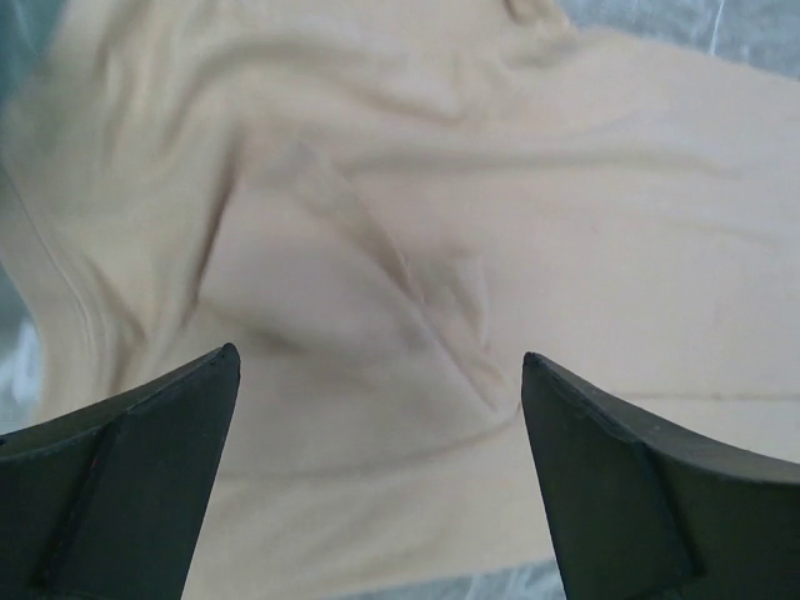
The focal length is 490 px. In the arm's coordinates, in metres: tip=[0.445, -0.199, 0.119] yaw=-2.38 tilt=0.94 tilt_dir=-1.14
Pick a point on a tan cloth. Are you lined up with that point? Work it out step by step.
Tan cloth: at (390, 196)
Spot straight below the gripper: (301, 335)
Error right in the picture ≈ 0.045 m
Error up in the picture ≈ 0.073 m
Picture right, in the arm's axes = (cos(yaw), sin(yaw)) = (cos(-2.38), sin(-2.38)) = (-0.724, -0.690)
Picture up, in the arm's axes = (-sin(yaw), cos(yaw)) = (0.690, -0.724)
Move = error right · picture right + error up · picture up = 0.045 · (-0.724, -0.690) + 0.073 · (0.690, -0.724) = (0.018, -0.084) m
New position = tip + move = (0.445, -0.199) + (0.018, -0.084) = (0.463, -0.283) m
Distance to move = √(0.018² + (-0.084)²) = 0.086 m
Lined up (within 0.02 m)? 0.086 ≥ 0.02, so no
